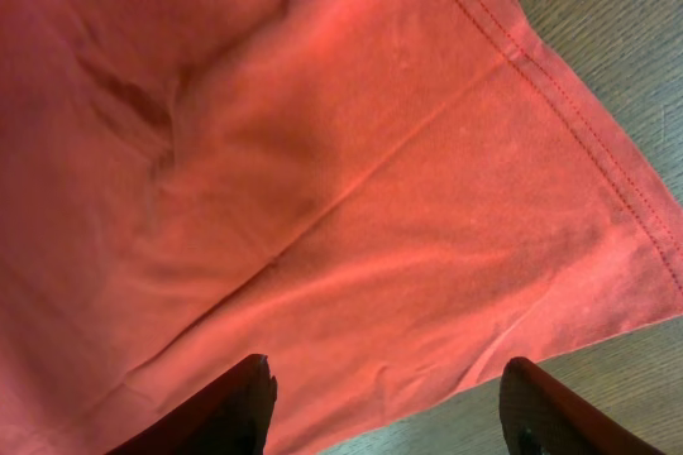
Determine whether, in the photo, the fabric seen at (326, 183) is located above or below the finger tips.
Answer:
above
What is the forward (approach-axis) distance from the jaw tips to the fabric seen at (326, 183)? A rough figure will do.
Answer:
around 11 cm
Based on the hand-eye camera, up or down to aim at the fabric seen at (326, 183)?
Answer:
up
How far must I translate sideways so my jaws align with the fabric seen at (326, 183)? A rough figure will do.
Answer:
left: 3 cm
